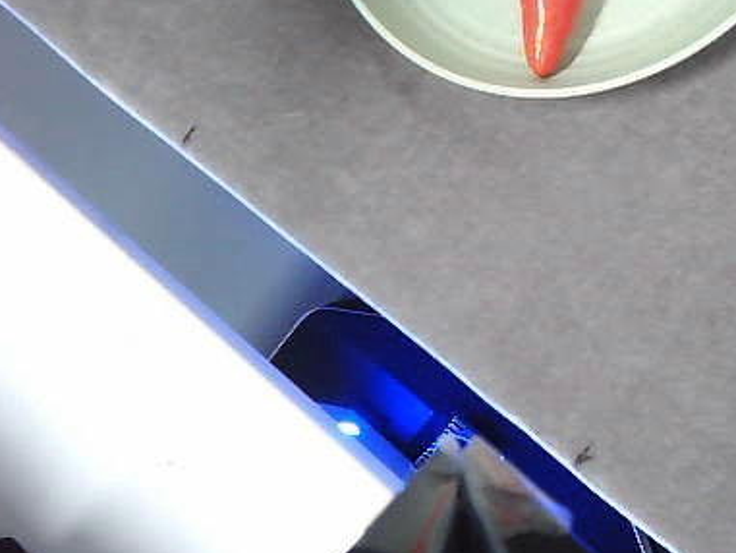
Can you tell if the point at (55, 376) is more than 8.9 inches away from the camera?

yes

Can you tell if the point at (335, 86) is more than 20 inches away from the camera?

no

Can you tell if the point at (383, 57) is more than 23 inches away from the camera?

no

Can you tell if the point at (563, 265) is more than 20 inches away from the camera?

no

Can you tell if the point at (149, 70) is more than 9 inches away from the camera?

yes

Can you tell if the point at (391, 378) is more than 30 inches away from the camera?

yes

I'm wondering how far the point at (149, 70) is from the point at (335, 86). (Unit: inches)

3.5 inches

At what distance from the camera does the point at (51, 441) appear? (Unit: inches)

15.6 inches

